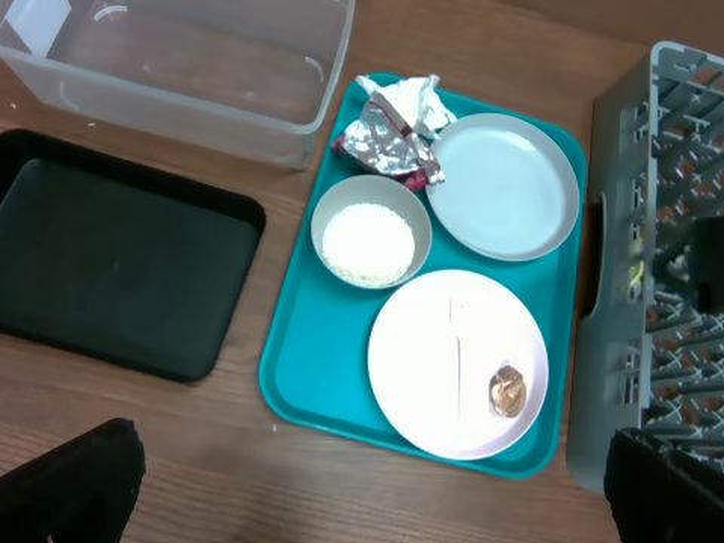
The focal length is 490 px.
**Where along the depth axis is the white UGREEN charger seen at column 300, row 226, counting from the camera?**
not in this picture

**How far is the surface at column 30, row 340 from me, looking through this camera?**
45.5 centimetres

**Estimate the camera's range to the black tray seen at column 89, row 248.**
48.9 centimetres

